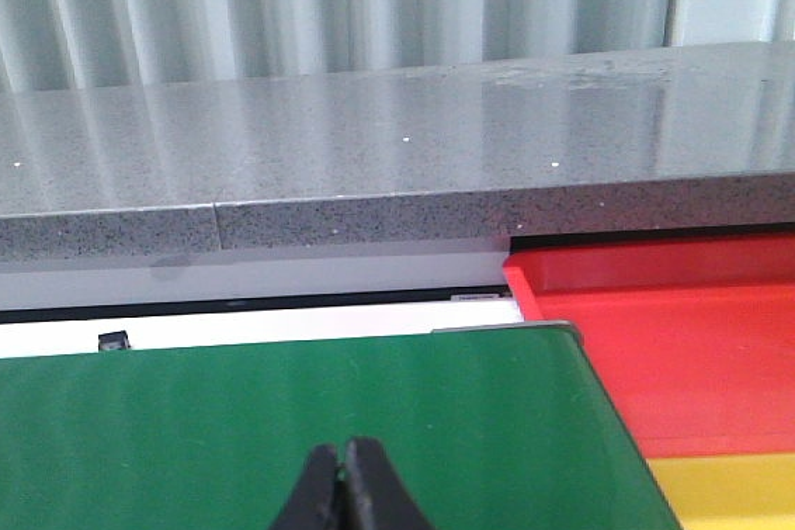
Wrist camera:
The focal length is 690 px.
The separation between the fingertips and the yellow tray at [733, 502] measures 0.286 meters.
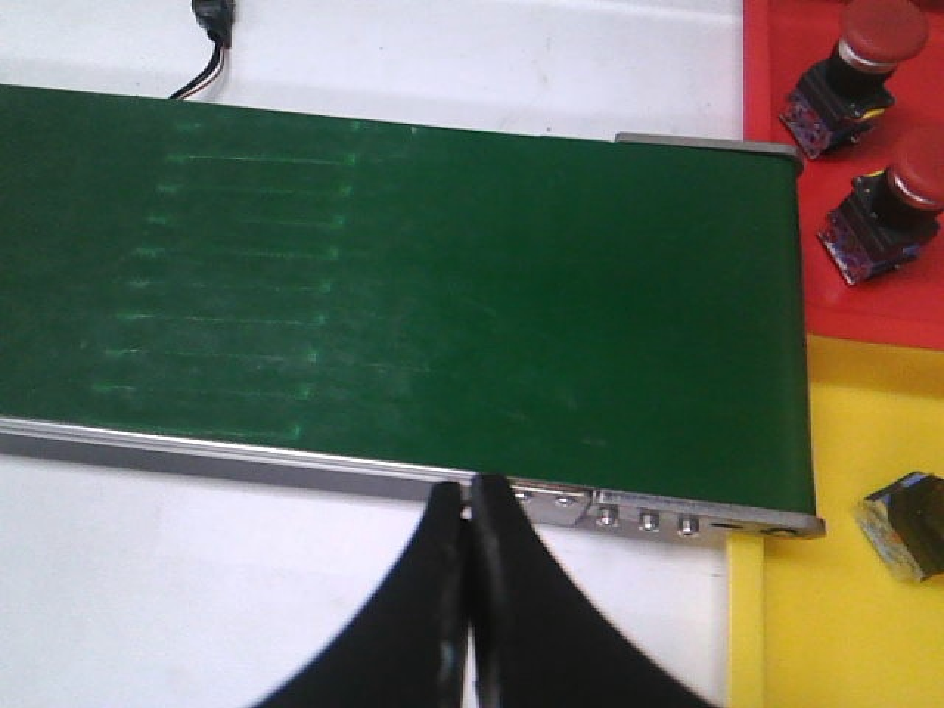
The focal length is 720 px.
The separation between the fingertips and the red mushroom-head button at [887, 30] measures 0.318 meters.
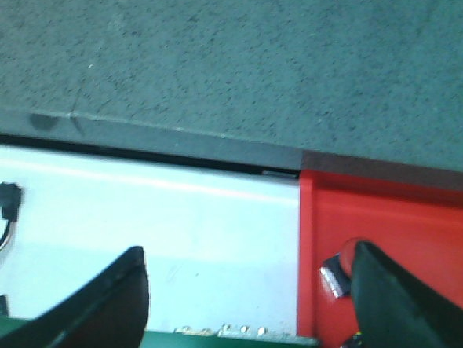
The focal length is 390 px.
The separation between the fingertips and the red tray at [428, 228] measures 0.362 meters.
